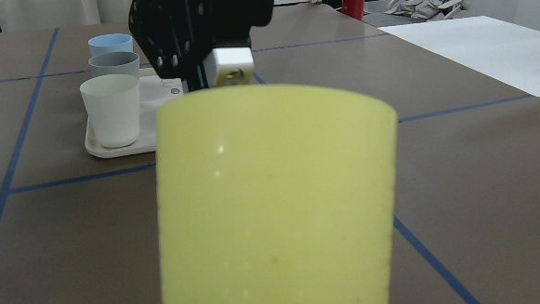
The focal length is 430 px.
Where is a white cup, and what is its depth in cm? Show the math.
Position in the image: (110, 96)
Opposite edges: (109, 74), (109, 147)
Size in pixels = 147 - 74 = 73 px
Physical size ≈ 10.1 cm
Depth = focal length * physical size / size in pixels = 430 * 10.1 / 73 = 59.5 cm
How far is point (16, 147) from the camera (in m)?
0.595
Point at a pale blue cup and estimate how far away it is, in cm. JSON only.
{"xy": [108, 43], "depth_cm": 76.2}
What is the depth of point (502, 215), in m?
0.441
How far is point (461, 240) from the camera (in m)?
0.411
